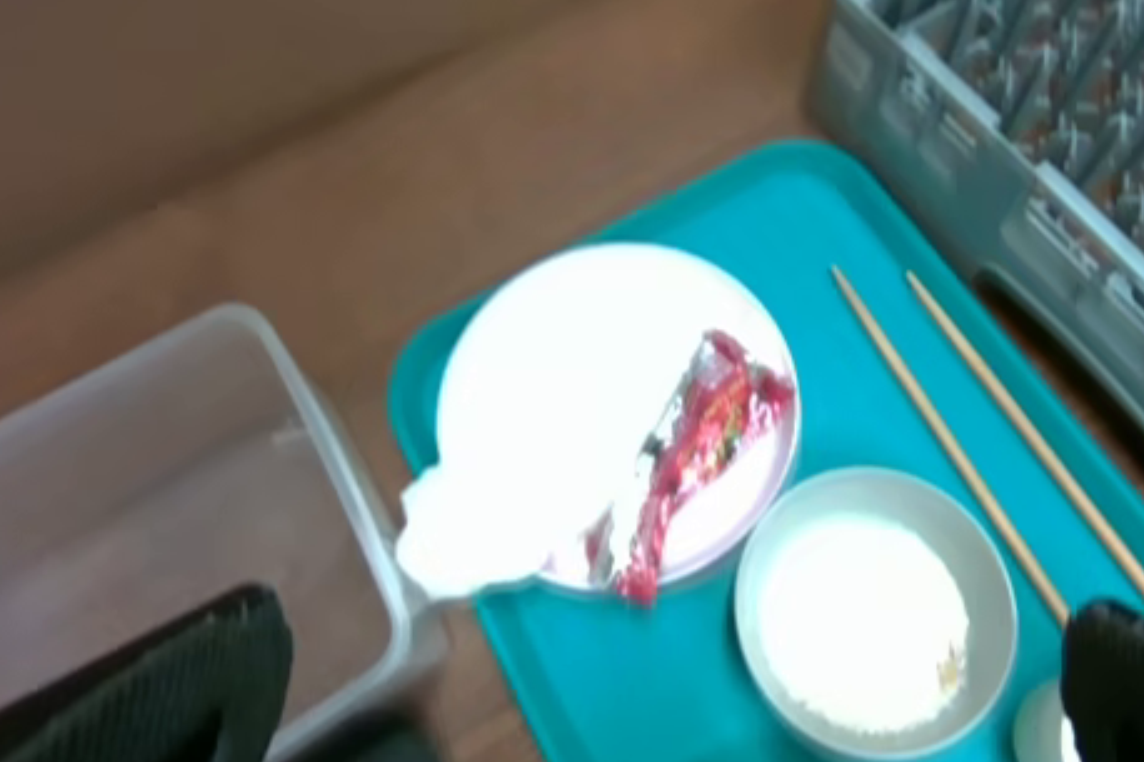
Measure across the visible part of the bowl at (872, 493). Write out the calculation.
Physical span ≈ 12.2 cm
Opposite edges: (735, 615), (1015, 615)
Span in the image = 1015 - 735 = 280 px
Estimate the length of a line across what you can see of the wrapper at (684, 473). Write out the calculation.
Physical span ≈ 12.8 cm
Opposite edges: (615, 589), (753, 360)
Span in the image = sqrt((753 - 615)^2 + (589 - 360)^2) = 267 px
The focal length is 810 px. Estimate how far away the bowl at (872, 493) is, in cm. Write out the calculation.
Depth = focal length * physical span / span in the image = 810 * 12.2 / 280 = 35.3 cm
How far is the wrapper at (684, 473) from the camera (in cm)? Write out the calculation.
Depth = focal length * physical span / span in the image = 810 * 12.8 / 267 = 38.8 cm
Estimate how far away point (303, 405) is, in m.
0.348
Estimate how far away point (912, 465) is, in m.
0.421
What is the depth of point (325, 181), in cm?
51.0
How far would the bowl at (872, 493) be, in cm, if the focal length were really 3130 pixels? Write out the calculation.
Depth = focal length * physical span / span in the image = 3130 * 12.2 / 280 = 136.4 cm
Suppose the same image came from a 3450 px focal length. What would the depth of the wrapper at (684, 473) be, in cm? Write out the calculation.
Depth = focal length * physical span / span in the image = 3450 * 12.8 / 267 = 165.4 cm
